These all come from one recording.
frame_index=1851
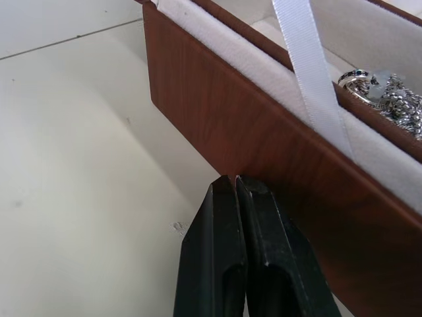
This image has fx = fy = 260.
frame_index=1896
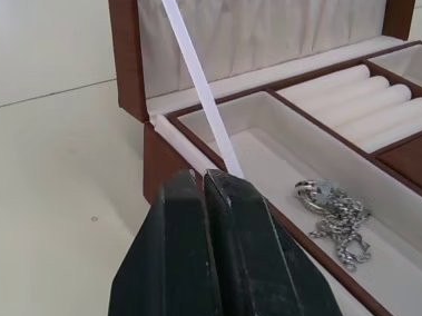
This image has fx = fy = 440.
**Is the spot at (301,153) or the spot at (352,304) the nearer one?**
The spot at (352,304) is closer to the camera.

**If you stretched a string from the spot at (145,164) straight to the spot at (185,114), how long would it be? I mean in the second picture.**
It comes to 0.036 m.

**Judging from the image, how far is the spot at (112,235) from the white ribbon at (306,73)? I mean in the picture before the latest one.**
0.085 m or so.

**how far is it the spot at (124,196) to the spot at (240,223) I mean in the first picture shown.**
That's roughly 0.059 m.

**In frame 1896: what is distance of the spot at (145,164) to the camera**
I'd estimate 0.239 m.

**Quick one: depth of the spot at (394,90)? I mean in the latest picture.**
0.268 m, roughly.

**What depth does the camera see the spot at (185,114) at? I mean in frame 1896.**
Its depth is about 0.227 m.

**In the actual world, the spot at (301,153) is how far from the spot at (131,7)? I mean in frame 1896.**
It's about 0.113 m.

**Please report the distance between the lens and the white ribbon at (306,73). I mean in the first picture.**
The depth is 0.065 m.

